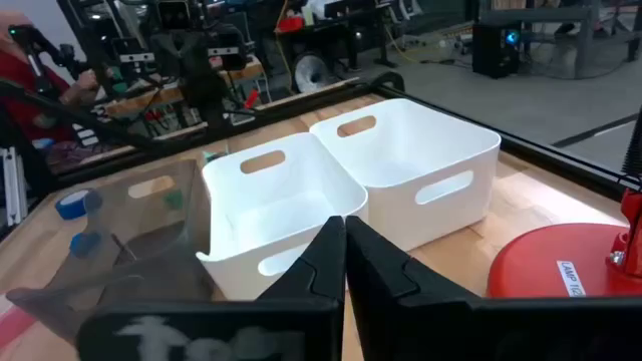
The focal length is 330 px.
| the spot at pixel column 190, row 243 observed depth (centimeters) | 28.7 |
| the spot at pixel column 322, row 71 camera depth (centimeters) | 349.5 |
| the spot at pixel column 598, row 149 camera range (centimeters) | 191.6 |
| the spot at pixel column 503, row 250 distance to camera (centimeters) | 25.7 |
